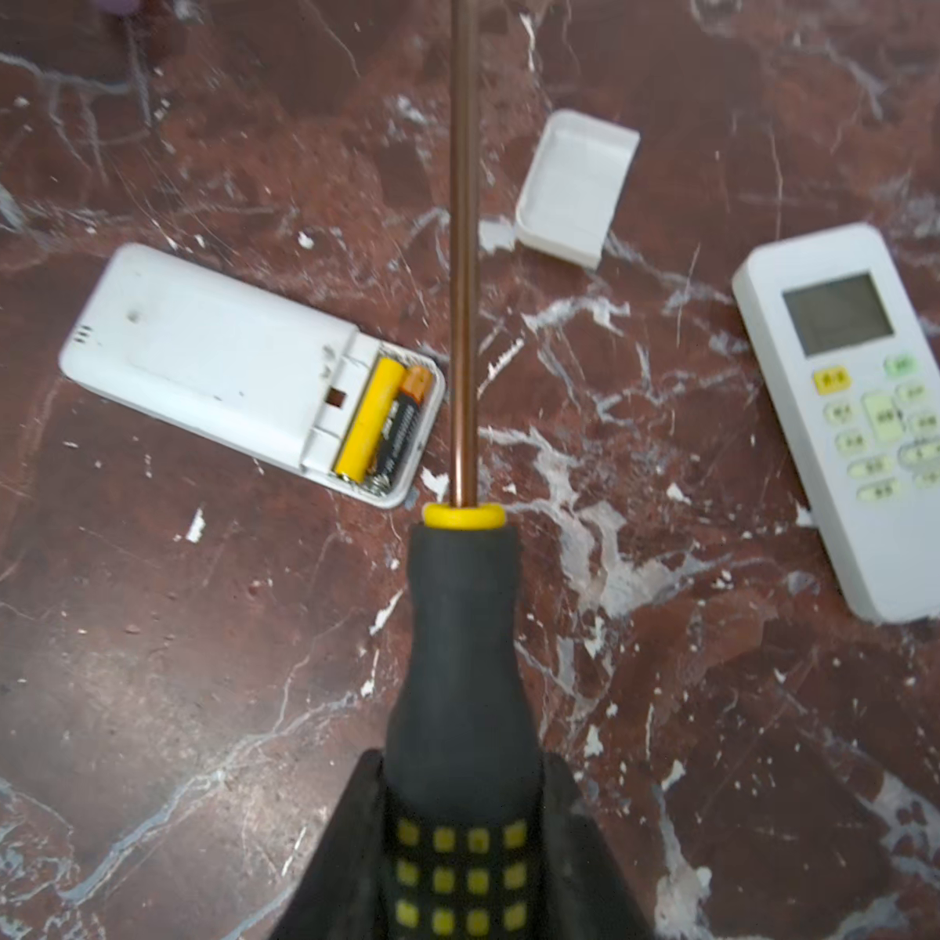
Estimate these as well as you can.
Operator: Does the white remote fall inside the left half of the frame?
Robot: yes
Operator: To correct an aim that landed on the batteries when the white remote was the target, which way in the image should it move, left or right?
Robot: left
